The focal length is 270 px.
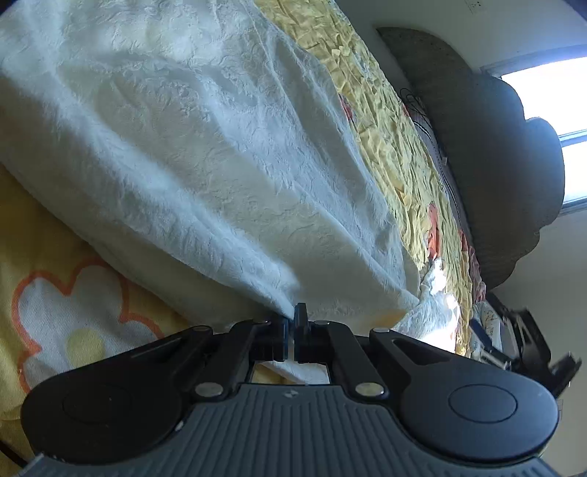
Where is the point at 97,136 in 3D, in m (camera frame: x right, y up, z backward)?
(-0.072, 0.041, -0.078)

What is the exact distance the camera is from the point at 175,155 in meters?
0.111

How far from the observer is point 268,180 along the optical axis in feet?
0.466

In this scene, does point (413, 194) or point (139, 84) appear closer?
point (139, 84)

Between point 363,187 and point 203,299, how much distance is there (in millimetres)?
187

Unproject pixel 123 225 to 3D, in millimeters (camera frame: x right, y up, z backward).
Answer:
(-60, 8, -85)

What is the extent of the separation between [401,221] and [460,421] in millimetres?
334

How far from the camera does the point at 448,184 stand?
3.825 feet

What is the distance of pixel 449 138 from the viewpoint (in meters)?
1.226

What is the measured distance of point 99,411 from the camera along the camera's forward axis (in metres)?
0.043

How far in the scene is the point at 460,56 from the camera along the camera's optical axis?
0.883 m

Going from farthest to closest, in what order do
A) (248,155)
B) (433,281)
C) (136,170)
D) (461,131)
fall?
(461,131), (433,281), (248,155), (136,170)

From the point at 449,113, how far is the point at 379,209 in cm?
130.8

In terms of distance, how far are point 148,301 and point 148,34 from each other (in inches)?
5.56

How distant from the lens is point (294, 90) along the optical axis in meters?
0.198

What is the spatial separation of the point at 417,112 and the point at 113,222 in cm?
126.4

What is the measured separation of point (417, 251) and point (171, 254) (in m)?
0.374

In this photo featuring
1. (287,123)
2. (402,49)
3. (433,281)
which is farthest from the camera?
(402,49)

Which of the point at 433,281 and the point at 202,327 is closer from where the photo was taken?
the point at 202,327

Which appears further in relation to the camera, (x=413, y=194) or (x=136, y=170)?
(x=413, y=194)

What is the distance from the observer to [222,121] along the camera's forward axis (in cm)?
13.0

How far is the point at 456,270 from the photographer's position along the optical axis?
64.2 centimetres

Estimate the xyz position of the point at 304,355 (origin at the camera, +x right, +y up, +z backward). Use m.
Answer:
(0.006, -0.041, -0.098)
